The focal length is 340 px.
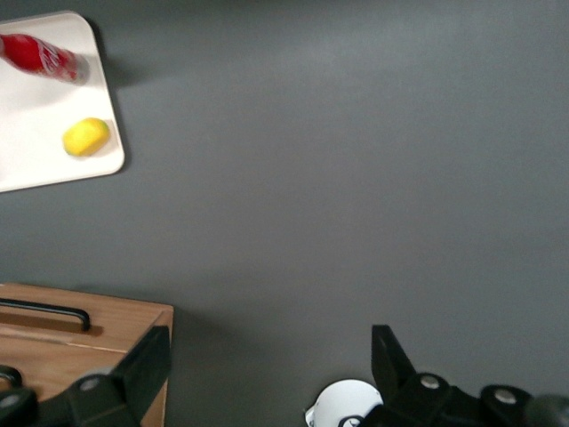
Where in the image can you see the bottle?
[40,55]

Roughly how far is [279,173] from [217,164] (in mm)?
112

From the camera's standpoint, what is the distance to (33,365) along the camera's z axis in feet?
1.498

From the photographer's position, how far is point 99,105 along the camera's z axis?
0.585 metres

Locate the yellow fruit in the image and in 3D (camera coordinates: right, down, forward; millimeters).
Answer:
(85, 136), at (-333, -127, 558)

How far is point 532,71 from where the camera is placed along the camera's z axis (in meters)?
0.591

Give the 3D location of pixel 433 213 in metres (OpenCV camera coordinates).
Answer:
(0.271, -0.002, 0.640)

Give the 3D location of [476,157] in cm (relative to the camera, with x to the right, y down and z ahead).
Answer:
(34.3, -10.2, 62.0)

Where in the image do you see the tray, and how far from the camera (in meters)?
(35,108), 0.584 meters

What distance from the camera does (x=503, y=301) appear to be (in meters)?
0.681

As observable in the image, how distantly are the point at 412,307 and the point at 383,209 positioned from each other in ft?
0.692

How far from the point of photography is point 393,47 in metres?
0.578

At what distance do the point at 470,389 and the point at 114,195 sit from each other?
0.819 meters

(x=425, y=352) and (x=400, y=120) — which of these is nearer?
(x=400, y=120)

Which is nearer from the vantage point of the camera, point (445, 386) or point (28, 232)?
point (445, 386)

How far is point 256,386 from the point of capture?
70.6 cm

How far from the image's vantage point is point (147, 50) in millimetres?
570

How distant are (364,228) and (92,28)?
22.83 inches

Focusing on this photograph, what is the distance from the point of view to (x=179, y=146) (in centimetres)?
60.4
